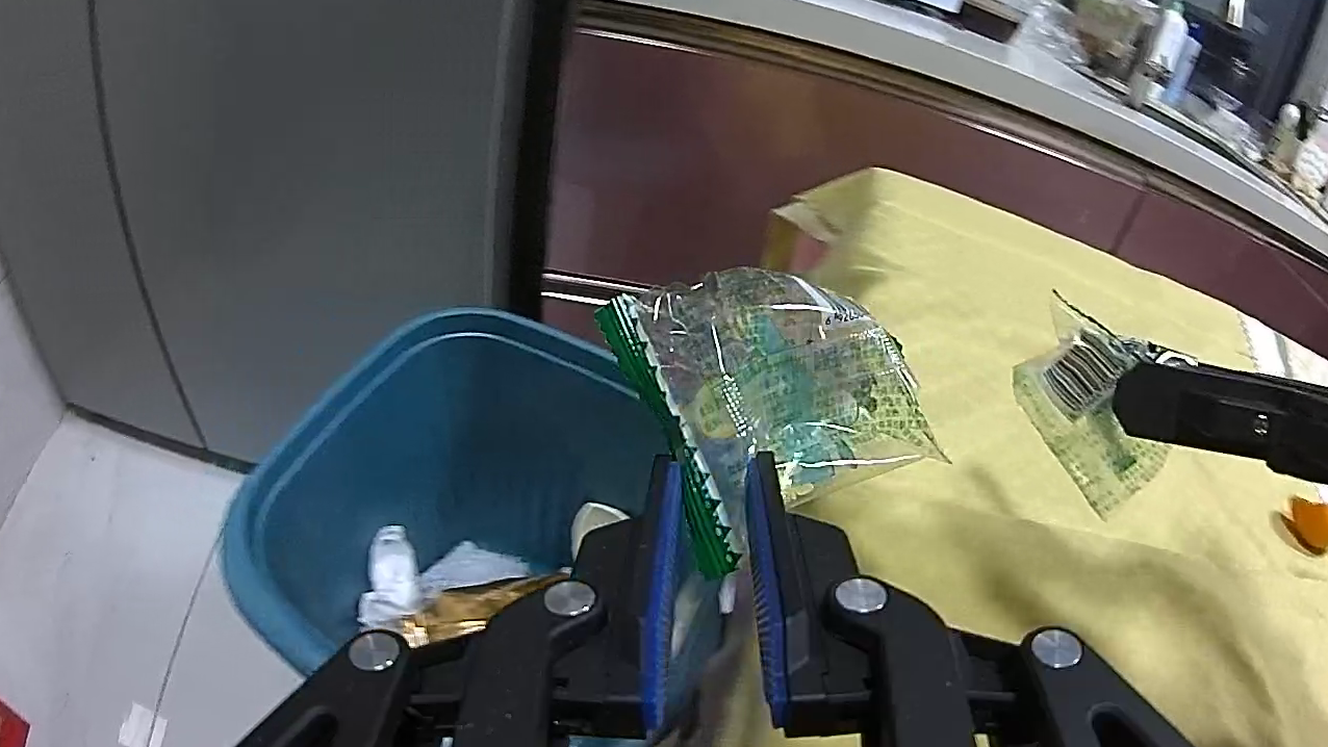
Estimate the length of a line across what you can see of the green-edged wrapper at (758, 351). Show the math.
True size ~ 5.3 cm
Edges: (725, 270), (816, 492)
Size in pixels = sqrt((816 - 725)**2 + (492 - 270)**2) = 240 px
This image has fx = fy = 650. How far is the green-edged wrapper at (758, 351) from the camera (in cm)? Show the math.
Distance = focal length * true size / size in pixels = 650 * 5.3 / 240 = 14.4 cm
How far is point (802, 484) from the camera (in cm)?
13.5
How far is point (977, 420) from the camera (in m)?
0.26
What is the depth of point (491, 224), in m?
0.61
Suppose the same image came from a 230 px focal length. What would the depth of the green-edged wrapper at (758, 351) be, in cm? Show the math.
Distance = focal length * true size / size in pixels = 230 * 5.3 / 240 = 5.1 cm
